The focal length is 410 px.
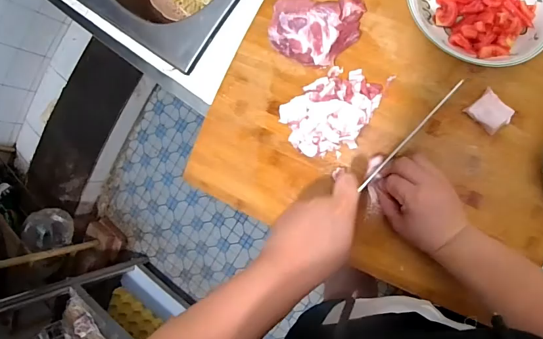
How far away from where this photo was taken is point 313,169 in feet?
1.610

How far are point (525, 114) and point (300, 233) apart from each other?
0.310 meters

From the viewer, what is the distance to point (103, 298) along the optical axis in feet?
4.941

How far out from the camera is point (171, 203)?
1.444 meters

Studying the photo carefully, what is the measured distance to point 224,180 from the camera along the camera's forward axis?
20.61 inches

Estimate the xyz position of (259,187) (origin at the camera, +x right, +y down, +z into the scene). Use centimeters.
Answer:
(-1.5, 2.2, 50.8)

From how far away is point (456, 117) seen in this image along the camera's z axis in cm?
44.7

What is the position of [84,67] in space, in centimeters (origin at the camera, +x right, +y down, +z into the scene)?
(-75.9, -40.3, 145.4)

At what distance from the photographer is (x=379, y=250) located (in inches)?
18.77

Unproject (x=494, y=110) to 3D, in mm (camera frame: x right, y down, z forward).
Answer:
(253, -73, 415)

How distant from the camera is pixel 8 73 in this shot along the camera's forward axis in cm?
140.2

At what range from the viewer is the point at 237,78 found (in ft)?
1.710

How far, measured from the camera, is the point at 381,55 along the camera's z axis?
470mm
